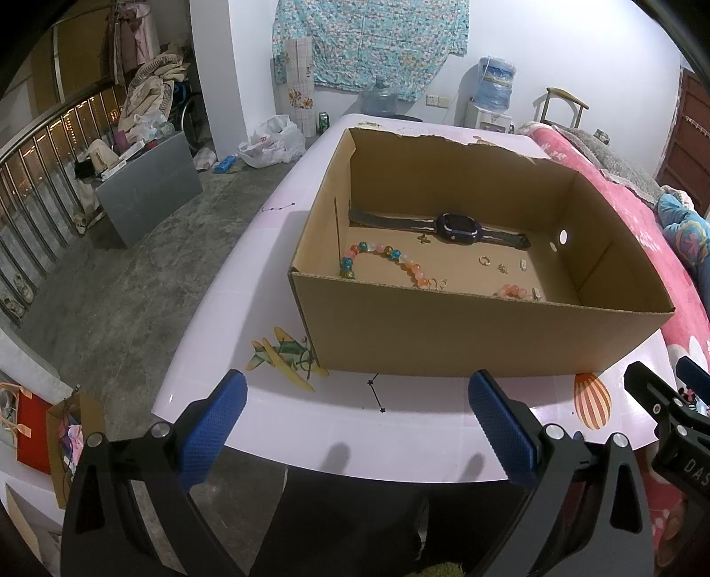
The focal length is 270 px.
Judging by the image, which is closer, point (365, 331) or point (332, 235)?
point (365, 331)

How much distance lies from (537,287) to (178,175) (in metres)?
1.555

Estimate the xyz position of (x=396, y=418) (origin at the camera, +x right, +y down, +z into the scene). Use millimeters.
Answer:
(29, 89, 188)

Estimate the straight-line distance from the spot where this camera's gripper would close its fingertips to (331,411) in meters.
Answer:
0.081

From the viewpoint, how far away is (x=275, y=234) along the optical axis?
12.50 inches

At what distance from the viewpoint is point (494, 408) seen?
0.268 feet

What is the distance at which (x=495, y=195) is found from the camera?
28.4 centimetres

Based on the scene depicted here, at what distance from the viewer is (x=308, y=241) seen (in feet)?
0.462

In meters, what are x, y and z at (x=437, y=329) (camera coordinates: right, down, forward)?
(0.044, 0.016, 0.144)

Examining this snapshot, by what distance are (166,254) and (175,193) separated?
396 mm

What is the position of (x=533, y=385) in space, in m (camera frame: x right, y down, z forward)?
(0.154, 0.075, 0.194)

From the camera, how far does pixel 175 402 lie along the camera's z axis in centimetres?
19.3

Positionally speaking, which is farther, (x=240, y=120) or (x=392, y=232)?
(x=240, y=120)

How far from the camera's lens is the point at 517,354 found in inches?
6.47

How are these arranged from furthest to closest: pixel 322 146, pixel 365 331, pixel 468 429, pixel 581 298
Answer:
pixel 322 146, pixel 581 298, pixel 468 429, pixel 365 331

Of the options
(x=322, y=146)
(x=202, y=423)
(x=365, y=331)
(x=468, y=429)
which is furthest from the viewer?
(x=322, y=146)

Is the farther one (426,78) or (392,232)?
(426,78)

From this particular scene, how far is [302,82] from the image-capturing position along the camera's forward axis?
4.472ft

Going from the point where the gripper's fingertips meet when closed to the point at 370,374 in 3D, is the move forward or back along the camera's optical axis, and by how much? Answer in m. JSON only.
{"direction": "forward", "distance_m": 0.079}

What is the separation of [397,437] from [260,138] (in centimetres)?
174.2

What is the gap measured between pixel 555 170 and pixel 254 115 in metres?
1.773

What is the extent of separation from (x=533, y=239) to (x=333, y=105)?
1.907 meters

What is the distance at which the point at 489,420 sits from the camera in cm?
8.4

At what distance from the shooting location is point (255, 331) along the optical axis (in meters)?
0.235

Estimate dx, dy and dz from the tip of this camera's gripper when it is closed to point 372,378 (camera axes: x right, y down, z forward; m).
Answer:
(0.012, 0.027, 0.077)

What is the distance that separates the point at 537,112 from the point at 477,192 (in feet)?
6.683

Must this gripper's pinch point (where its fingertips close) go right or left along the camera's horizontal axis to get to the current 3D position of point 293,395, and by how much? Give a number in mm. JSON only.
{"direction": "left", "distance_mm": 49}
